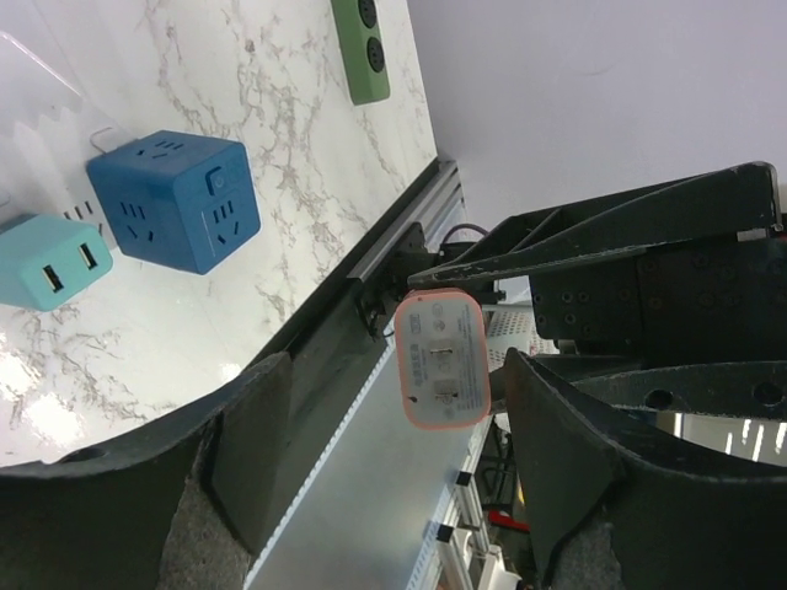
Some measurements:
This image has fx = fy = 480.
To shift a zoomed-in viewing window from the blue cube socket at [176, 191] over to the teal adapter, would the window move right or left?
left
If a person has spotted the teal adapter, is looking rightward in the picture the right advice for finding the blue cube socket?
yes
